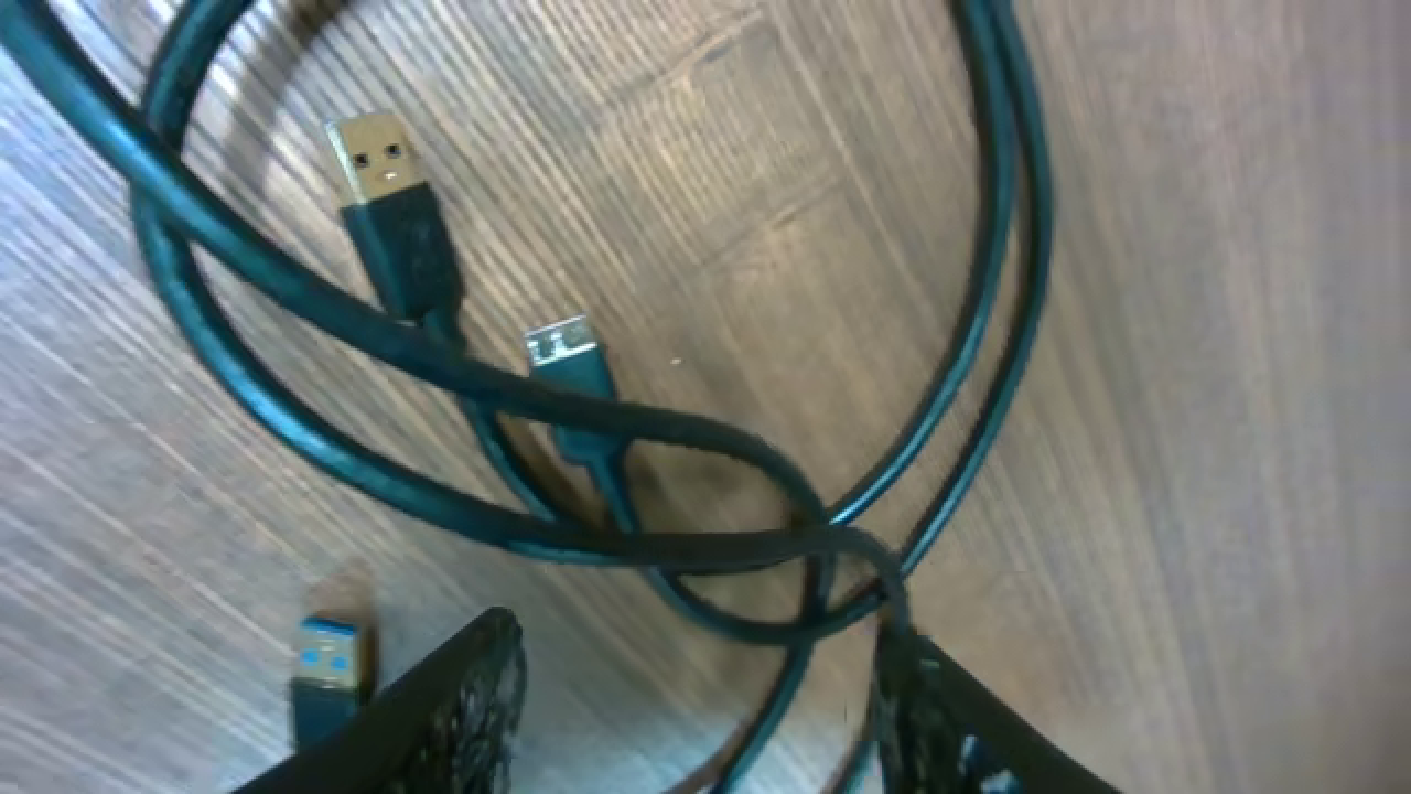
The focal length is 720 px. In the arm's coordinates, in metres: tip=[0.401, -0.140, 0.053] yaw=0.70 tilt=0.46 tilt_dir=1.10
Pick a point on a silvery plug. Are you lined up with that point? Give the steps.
Silvery plug: pixel (567, 356)
Going straight down, the gripper lands at: (580, 483)
Error right in the picture ≈ -0.002 m
Error up in the picture ≈ 0.028 m
Picture right, in the arm's axes = (cos(yaw), sin(yaw)) = (cos(0.70), sin(0.70)) = (0.765, 0.644)
Picture up, in the arm's axes = (-sin(yaw), cos(yaw)) = (-0.644, 0.765)
Move = error right * picture right + error up * picture up = -0.002 * (0.765, 0.644) + 0.028 * (-0.644, 0.765) = (-0.020, 0.020) m
Goal = tip + move = (0.401, -0.140) + (-0.020, 0.020) = (0.381, -0.120) m
Length of the move = sqrt((-0.020)^2 + 0.020^2) = 0.028 m
Lined up (within 0.02 m)? 0.028 >= 0.02, so no
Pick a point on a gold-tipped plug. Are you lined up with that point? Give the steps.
Gold-tipped plug: pixel (380, 181)
Going straight down, the gripper lands at: (580, 483)
Error right in the picture ≈ -0.032 m
Error up in the picture ≈ 0.060 m
Picture right, in the arm's axes = (cos(yaw), sin(yaw)) = (cos(0.70), sin(0.70)) = (0.765, 0.644)
Picture up, in the arm's axes = (-sin(yaw), cos(yaw)) = (-0.644, 0.765)
Move = error right * picture right + error up * picture up = -0.032 * (0.765, 0.644) + 0.060 * (-0.644, 0.765) = (-0.063, 0.025) m
Goal = tip + move = (0.401, -0.140) + (-0.063, 0.025) = (0.338, -0.115) m
Length of the move = sqrt((-0.063)^2 + 0.025^2) = 0.068 m
Lined up (within 0.02 m)? 0.068 >= 0.02, so no
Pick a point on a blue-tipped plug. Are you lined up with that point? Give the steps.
Blue-tipped plug: pixel (327, 667)
Going straight down, the gripper lands at: (580, 483)
Error right in the picture ≈ -0.052 m
Error up in the picture ≈ -0.032 m
Picture right, in the arm's axes = (cos(yaw), sin(yaw)) = (cos(0.70), sin(0.70)) = (0.765, 0.644)
Picture up, in the arm's axes = (-sin(yaw), cos(yaw)) = (-0.644, 0.765)
Move = error right * picture right + error up * picture up = -0.052 * (0.765, 0.644) + (-0.032) * (-0.644, 0.765) = (-0.019, -0.058) m
Goal = tip + move = (0.401, -0.140) + (-0.019, -0.058) = (0.382, -0.198) m
Length of the move = sqrt((-0.019)^2 + (-0.058)^2) = 0.061 m
Lined up (within 0.02 m)? 0.061 >= 0.02, so no
